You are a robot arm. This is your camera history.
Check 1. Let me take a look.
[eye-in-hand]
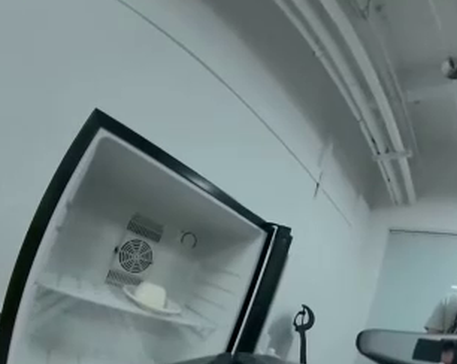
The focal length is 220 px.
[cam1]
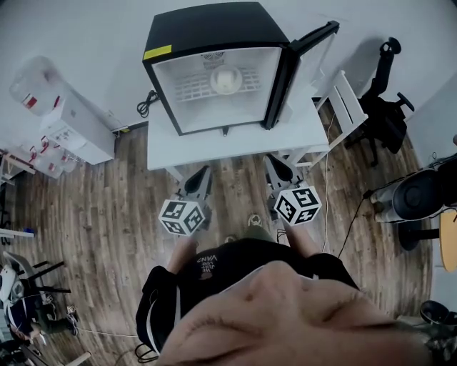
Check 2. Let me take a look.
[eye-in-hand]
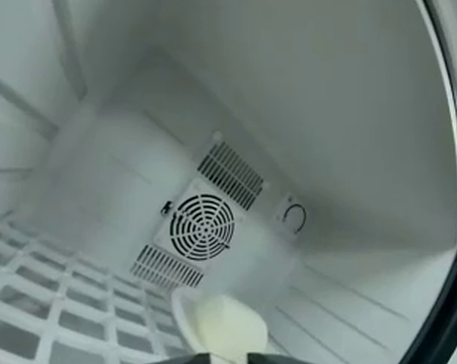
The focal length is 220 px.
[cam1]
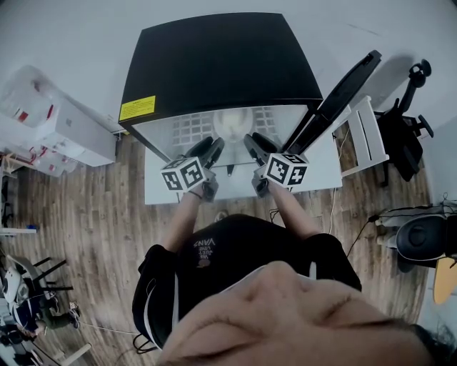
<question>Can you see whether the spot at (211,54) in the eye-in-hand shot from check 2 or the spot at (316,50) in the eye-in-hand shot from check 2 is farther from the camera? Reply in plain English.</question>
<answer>Checking the spot at (211,54) in the eye-in-hand shot from check 2 against the spot at (316,50) in the eye-in-hand shot from check 2, the farther from the camera turns out to be the spot at (211,54) in the eye-in-hand shot from check 2.</answer>
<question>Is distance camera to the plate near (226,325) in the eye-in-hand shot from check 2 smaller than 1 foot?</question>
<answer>Yes</answer>
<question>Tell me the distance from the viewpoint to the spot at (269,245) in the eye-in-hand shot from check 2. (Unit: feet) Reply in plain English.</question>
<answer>The camera is separated from the spot at (269,245) in the eye-in-hand shot from check 2 by 1.0 feet.</answer>
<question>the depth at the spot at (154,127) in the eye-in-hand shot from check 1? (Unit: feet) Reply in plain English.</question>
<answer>The distance between the lens and the spot at (154,127) in the eye-in-hand shot from check 1 is 3.5 feet.</answer>
